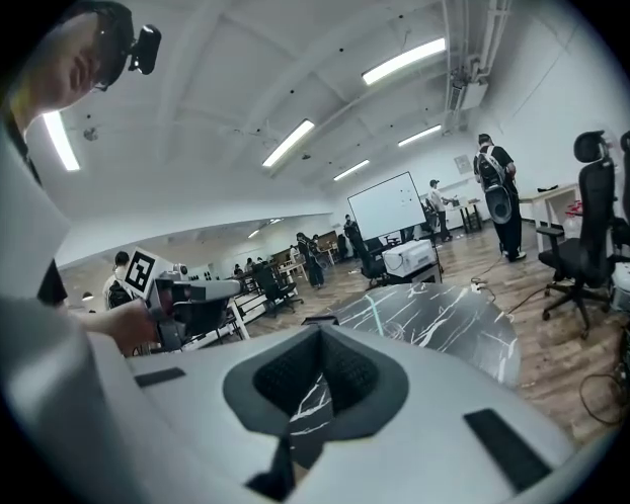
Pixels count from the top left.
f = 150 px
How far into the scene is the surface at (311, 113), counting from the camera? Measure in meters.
From the lens, the surface at (311, 113) is about 2.46 meters away.
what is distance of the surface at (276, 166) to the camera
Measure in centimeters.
The surface at (276, 166) has a depth from the camera of 375 centimeters.
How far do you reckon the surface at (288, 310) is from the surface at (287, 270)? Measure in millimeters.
The surface at (288, 310) and the surface at (287, 270) are 1168 millimeters apart.
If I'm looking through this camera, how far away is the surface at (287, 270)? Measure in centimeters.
The z-distance from the camera to the surface at (287, 270) is 388 centimeters.
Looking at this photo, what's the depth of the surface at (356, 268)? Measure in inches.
The distance from the camera to the surface at (356, 268) is 172 inches.
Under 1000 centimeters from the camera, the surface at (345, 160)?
yes
